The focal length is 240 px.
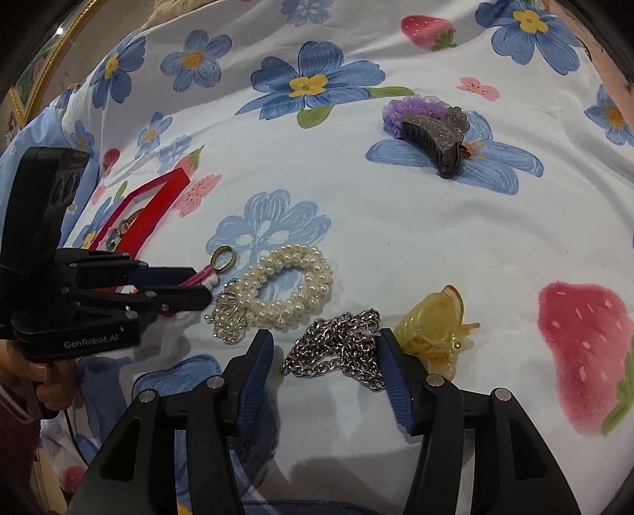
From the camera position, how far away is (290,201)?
19.8 centimetres

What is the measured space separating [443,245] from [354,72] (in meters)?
0.412

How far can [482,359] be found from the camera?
9.1 cm

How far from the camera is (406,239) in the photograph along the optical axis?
0.146 metres

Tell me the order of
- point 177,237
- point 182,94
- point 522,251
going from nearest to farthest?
point 522,251 < point 177,237 < point 182,94

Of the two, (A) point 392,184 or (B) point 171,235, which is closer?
(A) point 392,184

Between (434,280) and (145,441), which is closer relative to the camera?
(145,441)

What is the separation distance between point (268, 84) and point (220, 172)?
0.281 meters

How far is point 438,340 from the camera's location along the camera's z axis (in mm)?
80

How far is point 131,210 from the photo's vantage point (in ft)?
1.178

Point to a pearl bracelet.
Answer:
(287, 287)

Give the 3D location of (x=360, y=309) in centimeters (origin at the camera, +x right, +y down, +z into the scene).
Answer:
(2.0, 2.0, 12.8)

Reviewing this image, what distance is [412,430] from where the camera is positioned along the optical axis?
2.49 inches

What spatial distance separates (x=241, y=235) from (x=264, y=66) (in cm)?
44.1

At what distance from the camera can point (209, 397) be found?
0.067 metres

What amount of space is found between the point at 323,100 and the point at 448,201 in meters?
0.295

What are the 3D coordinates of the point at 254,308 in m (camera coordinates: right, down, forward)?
(-0.041, 0.022, 0.141)

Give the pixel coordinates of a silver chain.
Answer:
(337, 350)

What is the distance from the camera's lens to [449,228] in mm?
141
